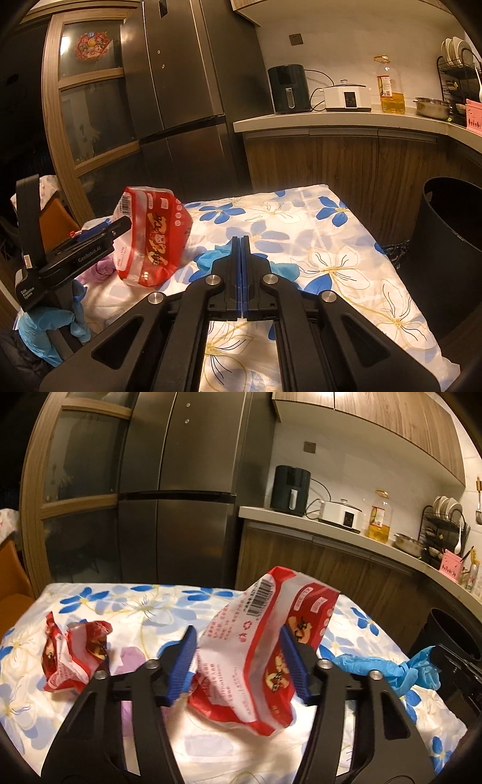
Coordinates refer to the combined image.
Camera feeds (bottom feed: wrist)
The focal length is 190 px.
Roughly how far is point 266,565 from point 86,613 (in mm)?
745

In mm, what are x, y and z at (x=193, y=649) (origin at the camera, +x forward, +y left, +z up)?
(103, 27, -40)

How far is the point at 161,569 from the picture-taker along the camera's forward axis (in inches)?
34.43

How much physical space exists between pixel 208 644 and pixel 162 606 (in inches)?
7.53

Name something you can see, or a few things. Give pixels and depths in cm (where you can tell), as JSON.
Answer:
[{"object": "blue glove", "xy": [389, 667]}, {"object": "dark fridge", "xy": [181, 492], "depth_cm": 68.9}, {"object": "flowered tablecloth", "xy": [135, 609], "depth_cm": 25.7}, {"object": "crumpled red wrapper", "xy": [73, 658]}]

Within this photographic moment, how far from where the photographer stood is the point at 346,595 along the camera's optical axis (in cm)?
77.0

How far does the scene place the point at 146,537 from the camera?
0.835 metres

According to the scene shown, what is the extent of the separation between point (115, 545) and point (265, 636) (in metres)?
1.205

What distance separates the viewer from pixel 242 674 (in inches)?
4.47

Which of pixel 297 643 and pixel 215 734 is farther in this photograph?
pixel 215 734

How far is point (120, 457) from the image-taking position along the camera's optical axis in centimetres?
75.6

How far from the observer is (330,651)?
0.763ft

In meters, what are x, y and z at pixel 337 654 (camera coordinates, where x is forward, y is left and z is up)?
(0.227, -0.146, -0.104)

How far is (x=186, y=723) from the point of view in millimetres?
121

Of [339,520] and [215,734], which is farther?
[339,520]

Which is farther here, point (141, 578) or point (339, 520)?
point (141, 578)

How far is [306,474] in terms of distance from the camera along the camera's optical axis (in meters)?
0.924

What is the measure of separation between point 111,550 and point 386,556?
1.537 meters
